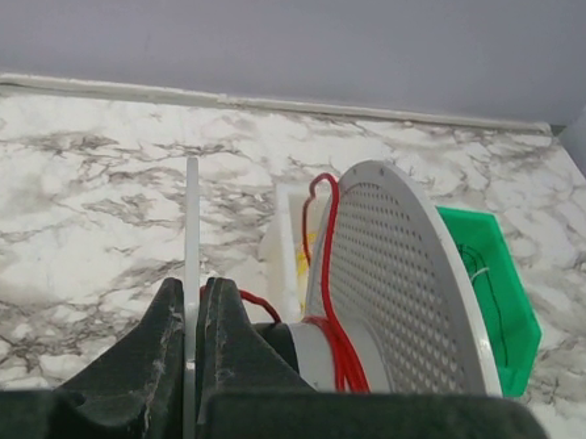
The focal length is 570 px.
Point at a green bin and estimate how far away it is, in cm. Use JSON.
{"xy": [513, 327], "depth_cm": 53.5}
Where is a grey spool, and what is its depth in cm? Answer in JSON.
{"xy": [400, 288], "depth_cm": 16.7}
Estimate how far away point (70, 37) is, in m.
0.65
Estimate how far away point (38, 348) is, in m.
0.48
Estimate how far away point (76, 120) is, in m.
0.65
